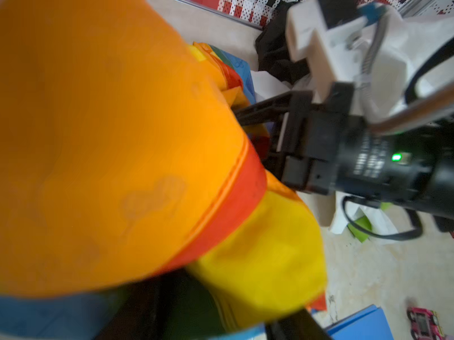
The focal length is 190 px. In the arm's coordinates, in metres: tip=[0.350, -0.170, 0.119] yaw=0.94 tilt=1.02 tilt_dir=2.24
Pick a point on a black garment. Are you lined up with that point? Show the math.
Black garment: at (271, 47)
Spot straight below the gripper: (165, 278)
Offset right in the picture ≈ 0.165 m
Offset up in the picture ≈ 0.382 m
Picture right, in the arm's axes = (cos(yaw), sin(yaw)) = (cos(0.94), sin(0.94)) = (0.590, 0.808)
Picture up, in the arm's axes = (-sin(yaw), cos(yaw)) = (-0.808, 0.590)
Move = offset right · picture right + offset up · picture up = 0.165 · (0.590, 0.808) + 0.382 · (-0.808, 0.590) = (-0.211, 0.359) m
New position = tip + move = (0.350, -0.170) + (-0.211, 0.359) = (0.139, 0.189) m
Length of the move = √((-0.211)² + 0.359²) = 0.416 m
Lined up (within 0.02 m)? 0.416 ≥ 0.02, so no
